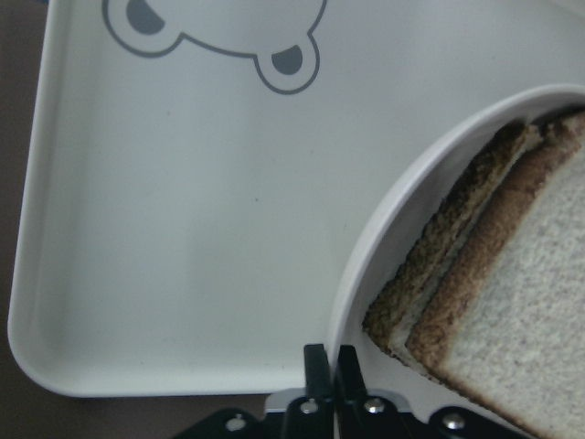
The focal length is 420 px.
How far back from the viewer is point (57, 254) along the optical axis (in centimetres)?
19.1

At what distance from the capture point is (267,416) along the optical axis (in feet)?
0.383

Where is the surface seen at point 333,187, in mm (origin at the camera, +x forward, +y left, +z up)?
(238, -21, 19)

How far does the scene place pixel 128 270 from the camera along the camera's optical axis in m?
0.204

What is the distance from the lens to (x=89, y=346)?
201mm

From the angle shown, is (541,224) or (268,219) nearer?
(541,224)

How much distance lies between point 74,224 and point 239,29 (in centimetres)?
12.1

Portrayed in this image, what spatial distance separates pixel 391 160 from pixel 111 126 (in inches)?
5.96

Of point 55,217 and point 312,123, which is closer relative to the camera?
point 55,217

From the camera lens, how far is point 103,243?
7.78 inches

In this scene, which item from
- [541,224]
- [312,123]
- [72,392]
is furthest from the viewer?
[312,123]

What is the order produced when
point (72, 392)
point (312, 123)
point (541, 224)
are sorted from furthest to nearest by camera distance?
point (312, 123), point (72, 392), point (541, 224)

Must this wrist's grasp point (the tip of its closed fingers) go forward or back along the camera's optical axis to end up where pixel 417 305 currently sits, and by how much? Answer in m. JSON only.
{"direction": "forward", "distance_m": 0.024}

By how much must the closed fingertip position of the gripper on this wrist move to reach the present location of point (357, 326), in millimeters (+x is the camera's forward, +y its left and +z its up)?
(32, -16, 10)

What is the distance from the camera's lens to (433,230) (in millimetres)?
190

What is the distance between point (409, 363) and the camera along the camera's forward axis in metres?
0.186

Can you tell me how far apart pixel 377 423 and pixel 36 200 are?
0.164 m

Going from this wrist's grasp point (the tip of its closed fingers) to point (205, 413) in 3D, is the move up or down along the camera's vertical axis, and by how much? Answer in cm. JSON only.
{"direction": "down", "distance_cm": 4.7}

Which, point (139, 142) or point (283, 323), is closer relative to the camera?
point (139, 142)

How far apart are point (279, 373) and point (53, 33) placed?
0.651 feet

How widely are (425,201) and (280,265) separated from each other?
86 millimetres

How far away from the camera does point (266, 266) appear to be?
0.230 meters

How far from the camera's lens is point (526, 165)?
0.178 metres

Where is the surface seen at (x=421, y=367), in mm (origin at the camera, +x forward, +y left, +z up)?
(180, -54, -62)

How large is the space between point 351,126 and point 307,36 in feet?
0.173

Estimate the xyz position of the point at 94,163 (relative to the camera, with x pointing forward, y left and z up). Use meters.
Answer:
(0.192, 0.091, 0.026)

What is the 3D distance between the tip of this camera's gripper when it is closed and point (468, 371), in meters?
0.060
